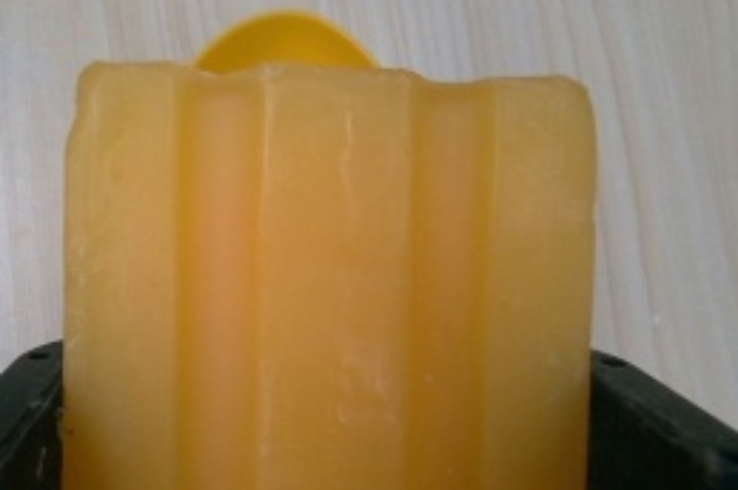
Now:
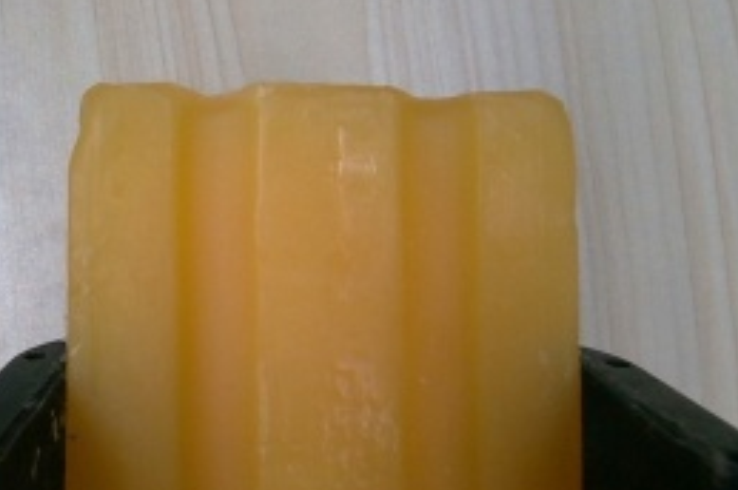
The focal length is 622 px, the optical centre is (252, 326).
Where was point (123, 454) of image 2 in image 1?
moved
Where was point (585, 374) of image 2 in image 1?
on the gripper
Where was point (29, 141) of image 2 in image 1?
[48, 71]
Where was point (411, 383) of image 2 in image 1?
moved
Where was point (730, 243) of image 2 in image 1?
[598, 162]
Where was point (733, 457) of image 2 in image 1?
on the gripper
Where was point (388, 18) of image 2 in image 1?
out of view
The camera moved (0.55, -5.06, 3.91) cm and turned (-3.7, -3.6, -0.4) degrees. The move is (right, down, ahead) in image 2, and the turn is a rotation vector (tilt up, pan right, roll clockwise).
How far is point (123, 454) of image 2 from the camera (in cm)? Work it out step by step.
Same point in image 1: it moved, so can't triangulate
Depth ≈ 7.7 cm
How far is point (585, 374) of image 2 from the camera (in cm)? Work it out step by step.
Same point in image 1: it moves with the camera, so can't triangulate
Depth ≈ 8.4 cm
